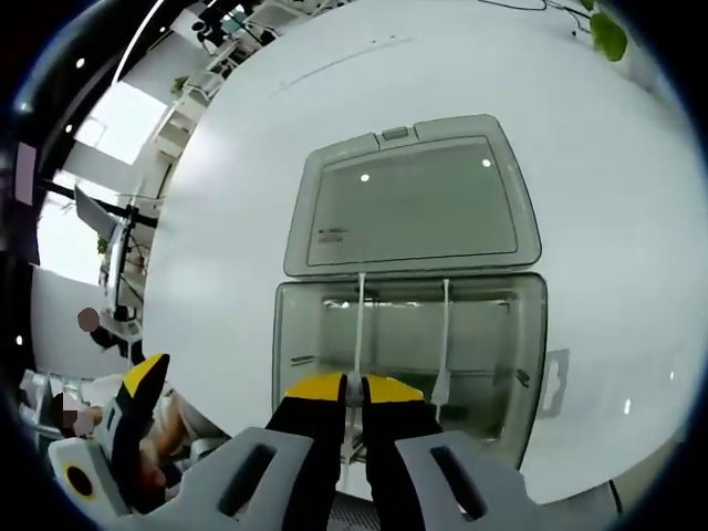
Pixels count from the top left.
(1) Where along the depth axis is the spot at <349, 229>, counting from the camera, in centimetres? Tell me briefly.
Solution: From where the picture was taken, the spot at <349, 229> is about 15.8 centimetres away.
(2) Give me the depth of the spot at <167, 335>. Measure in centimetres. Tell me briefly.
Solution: From where the picture was taken, the spot at <167, 335> is about 33.4 centimetres away.
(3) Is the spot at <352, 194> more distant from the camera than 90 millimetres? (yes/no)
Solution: yes
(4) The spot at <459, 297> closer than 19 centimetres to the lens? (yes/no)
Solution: yes
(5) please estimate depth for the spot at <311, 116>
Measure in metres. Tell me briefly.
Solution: The depth of the spot at <311, 116> is 0.255 metres.
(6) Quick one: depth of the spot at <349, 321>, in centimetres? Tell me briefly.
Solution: The spot at <349, 321> is at a depth of 17.3 centimetres.
